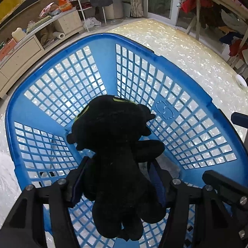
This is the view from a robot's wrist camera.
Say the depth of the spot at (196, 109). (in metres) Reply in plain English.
Seen from the camera, the spot at (196, 109) lies at a depth of 0.091m.
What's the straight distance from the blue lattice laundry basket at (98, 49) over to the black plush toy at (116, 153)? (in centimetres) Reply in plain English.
Going straight from the blue lattice laundry basket at (98, 49) to the black plush toy at (116, 153) covers 13.7cm.
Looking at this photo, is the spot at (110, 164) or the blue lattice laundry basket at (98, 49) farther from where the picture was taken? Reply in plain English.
Of the spot at (110, 164) and the blue lattice laundry basket at (98, 49), the more distant from the viewpoint is the blue lattice laundry basket at (98, 49).
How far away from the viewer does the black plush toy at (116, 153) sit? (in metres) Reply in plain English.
The camera is separated from the black plush toy at (116, 153) by 0.083m.
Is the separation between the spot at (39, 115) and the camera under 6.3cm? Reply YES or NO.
NO
